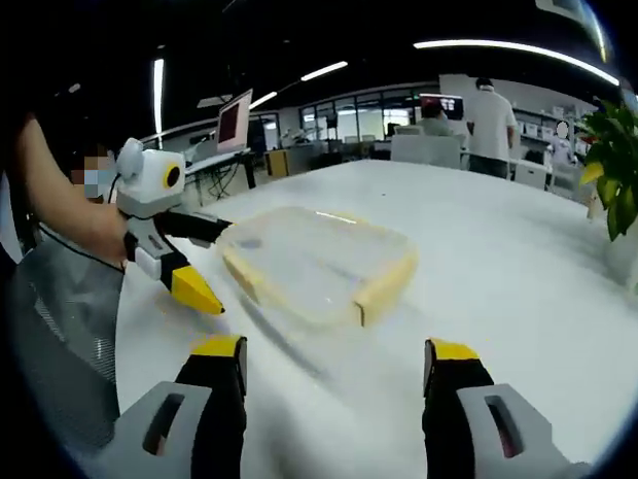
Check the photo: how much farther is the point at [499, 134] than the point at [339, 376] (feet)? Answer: 4.3
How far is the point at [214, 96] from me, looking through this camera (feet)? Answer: 13.7
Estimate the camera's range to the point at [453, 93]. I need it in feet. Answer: 11.3
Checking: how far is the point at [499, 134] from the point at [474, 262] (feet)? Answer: 7.5
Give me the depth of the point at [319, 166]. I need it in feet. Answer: 16.2
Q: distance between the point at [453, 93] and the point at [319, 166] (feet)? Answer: 12.3
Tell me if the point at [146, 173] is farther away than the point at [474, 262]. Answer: No.
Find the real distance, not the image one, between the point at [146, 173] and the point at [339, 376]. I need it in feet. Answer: 0.8
